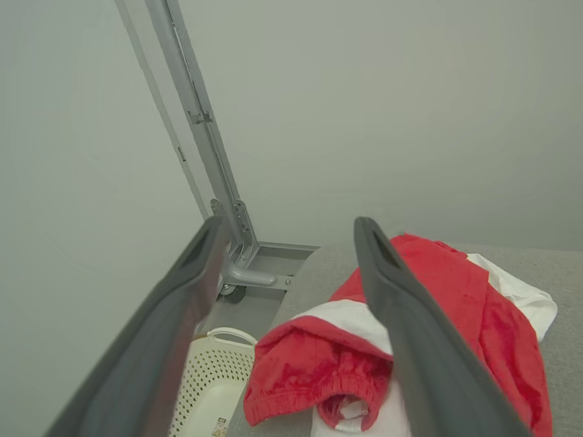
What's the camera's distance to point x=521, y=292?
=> 35.4 centimeters
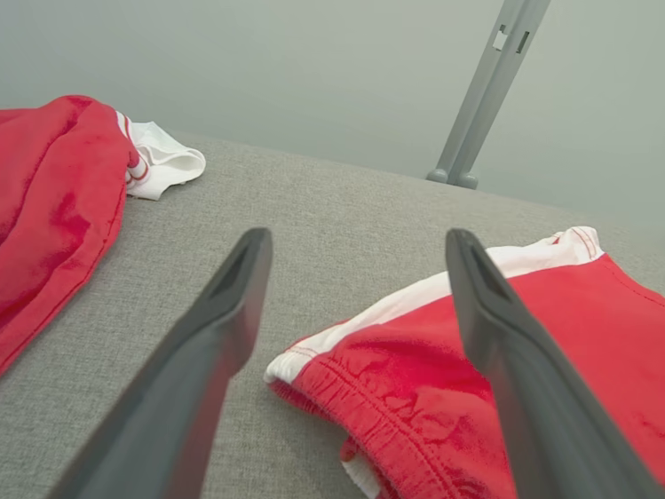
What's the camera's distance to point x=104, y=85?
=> 67.9 centimeters
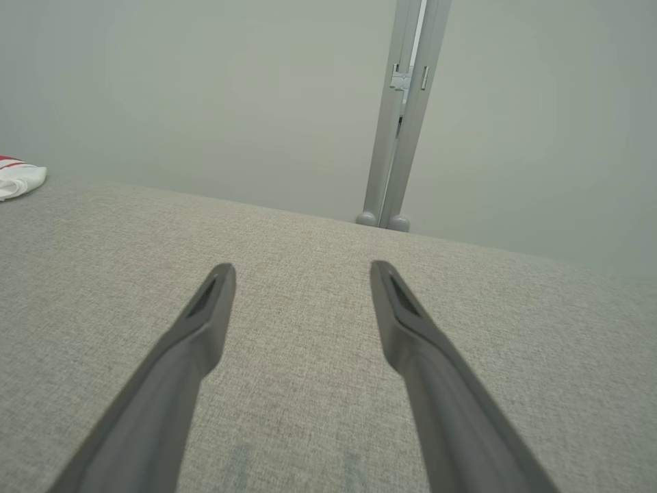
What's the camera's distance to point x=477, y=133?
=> 60.2 centimeters
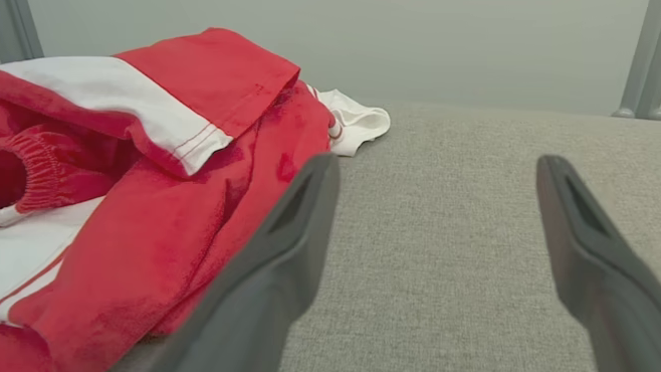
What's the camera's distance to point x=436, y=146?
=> 39.4 centimeters
